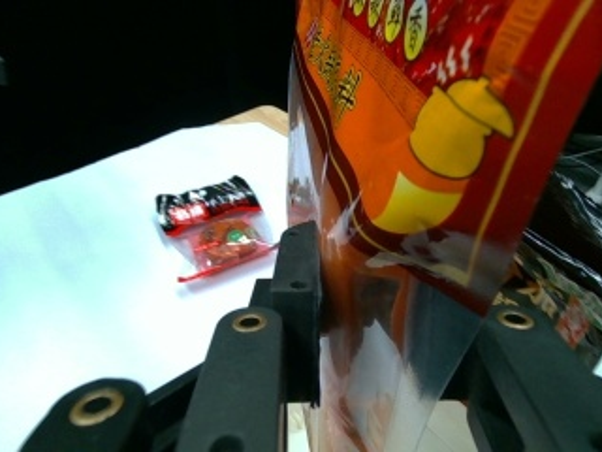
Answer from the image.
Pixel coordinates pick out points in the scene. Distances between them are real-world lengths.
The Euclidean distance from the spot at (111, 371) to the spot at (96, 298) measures 92 millimeters.
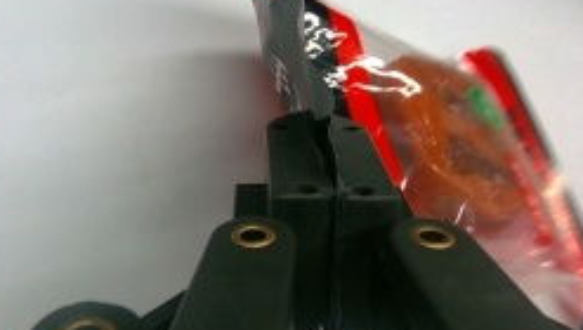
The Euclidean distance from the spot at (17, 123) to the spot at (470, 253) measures 117 millimeters.
